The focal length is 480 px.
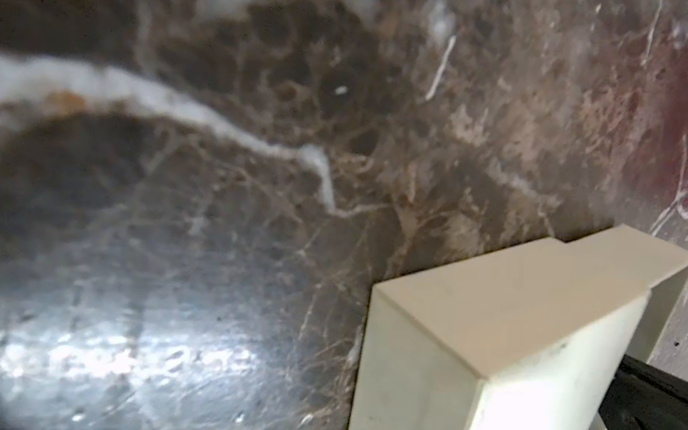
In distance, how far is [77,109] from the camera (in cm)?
6.7

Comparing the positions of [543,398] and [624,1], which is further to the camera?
[624,1]

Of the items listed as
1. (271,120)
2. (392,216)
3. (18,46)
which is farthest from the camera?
(392,216)

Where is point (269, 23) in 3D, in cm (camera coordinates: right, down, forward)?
(-1.1, -2.7, 7.8)

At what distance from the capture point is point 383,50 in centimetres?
9.3

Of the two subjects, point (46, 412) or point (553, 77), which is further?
point (553, 77)

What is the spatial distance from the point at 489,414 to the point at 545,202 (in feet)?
0.258

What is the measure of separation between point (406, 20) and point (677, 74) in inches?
5.47

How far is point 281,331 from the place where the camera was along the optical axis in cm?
10.2

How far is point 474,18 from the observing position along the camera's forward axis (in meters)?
0.103

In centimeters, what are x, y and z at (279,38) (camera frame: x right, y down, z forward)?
(-1.0, -2.5, 8.0)

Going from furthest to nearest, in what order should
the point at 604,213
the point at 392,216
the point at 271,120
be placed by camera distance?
the point at 604,213 → the point at 392,216 → the point at 271,120

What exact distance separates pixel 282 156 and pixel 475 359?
0.172 feet

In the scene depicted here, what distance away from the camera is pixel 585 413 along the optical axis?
0.456ft

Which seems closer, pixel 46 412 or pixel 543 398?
pixel 46 412

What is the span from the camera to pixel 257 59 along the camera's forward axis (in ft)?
0.259

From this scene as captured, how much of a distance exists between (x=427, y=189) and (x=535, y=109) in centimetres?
4.0

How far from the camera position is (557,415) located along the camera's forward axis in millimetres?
122

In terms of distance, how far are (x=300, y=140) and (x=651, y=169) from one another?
0.173m

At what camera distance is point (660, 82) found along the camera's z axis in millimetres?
168

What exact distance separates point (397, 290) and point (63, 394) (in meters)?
0.068

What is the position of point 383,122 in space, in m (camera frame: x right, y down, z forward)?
(0.009, -0.017, 0.099)

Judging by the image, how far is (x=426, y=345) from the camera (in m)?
0.100
